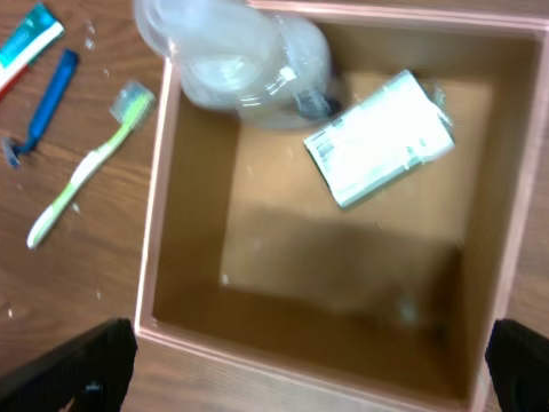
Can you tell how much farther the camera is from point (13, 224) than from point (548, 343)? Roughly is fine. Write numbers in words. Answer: three hundred seven millimetres
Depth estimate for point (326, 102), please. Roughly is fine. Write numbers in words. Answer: two hundred thirty-one millimetres
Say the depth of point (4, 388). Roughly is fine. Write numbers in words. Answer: sixty-five millimetres
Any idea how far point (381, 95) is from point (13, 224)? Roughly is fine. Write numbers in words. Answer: three hundred sixty-two millimetres
